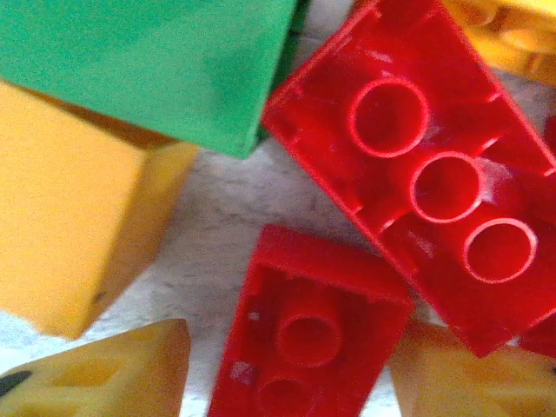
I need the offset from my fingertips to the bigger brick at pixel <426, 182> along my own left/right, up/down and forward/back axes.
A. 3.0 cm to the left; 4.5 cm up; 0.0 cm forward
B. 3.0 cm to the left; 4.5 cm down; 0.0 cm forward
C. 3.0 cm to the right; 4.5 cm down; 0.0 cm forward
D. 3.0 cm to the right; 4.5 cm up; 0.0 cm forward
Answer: D
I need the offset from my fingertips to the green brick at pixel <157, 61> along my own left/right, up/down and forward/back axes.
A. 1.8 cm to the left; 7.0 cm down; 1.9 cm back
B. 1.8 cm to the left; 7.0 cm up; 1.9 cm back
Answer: B
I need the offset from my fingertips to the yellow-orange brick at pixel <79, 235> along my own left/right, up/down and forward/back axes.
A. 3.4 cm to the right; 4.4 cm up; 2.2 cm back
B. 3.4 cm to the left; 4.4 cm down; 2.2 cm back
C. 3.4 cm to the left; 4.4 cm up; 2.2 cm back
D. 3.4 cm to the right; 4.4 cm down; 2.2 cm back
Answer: C
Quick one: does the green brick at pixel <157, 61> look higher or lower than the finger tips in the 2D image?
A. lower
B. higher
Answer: B
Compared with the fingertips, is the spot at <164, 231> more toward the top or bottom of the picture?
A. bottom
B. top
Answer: B
